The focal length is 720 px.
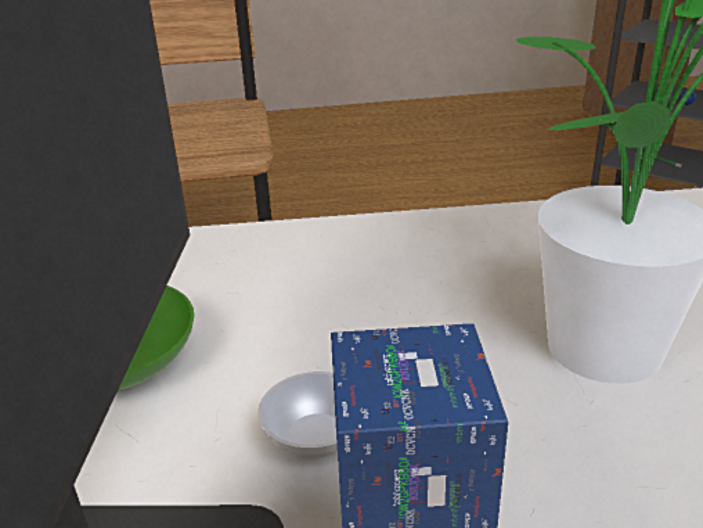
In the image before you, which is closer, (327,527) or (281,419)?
(327,527)

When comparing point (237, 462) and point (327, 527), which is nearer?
point (327, 527)

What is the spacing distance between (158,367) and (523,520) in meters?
0.305

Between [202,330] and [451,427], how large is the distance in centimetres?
43.0

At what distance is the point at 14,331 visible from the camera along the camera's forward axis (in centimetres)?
28.9

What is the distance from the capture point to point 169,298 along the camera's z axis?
67.2cm

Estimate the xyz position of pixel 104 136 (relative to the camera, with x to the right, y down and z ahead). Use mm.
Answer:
(-131, -68, 386)

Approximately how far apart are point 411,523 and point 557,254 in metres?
0.297

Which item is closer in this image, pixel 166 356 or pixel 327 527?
pixel 327 527

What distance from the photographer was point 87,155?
0.364 m

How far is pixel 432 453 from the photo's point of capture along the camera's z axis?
295 mm

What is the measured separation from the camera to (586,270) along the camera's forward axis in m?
0.535

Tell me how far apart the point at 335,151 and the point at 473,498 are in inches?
94.87

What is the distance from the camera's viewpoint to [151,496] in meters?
0.507

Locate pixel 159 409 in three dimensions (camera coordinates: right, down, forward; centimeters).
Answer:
(-15.6, 11.8, 58.6)

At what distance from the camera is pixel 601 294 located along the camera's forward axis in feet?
1.769

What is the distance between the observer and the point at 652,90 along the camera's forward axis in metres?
0.513
